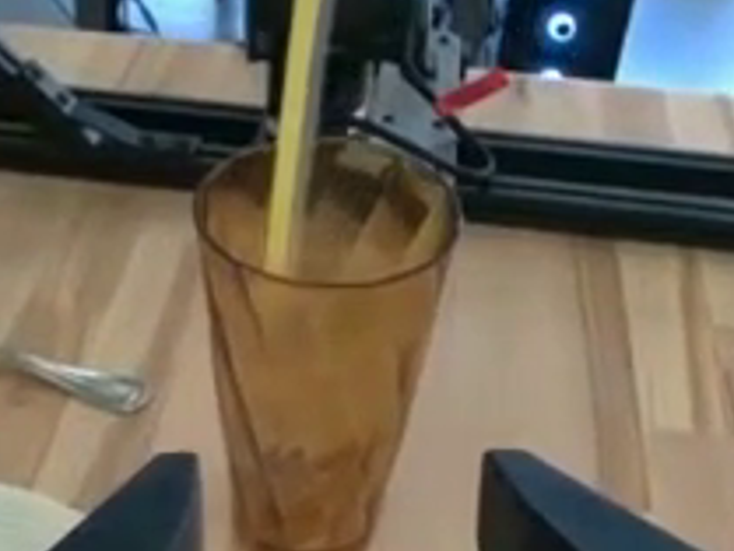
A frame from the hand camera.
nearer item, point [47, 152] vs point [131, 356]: point [131, 356]
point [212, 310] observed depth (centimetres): 39.1
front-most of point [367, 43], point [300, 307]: point [300, 307]
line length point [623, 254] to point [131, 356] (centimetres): 27.9
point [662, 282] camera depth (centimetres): 63.1
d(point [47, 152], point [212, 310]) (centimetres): 31.6
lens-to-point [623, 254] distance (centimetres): 65.0
